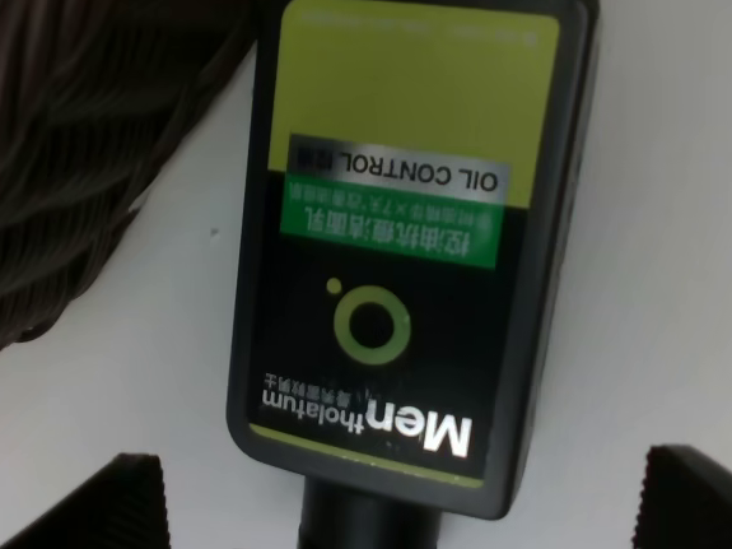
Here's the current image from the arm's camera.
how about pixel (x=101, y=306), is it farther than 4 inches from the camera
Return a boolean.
True
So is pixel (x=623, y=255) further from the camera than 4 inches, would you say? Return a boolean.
True
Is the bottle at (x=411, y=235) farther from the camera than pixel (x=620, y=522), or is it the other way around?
Pixel (x=620, y=522).
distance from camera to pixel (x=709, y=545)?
~3.9 inches.
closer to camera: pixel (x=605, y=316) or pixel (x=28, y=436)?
Pixel (x=605, y=316).
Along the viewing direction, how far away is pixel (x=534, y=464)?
~7.1 inches.
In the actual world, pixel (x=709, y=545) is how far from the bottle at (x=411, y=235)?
~2.8 inches.
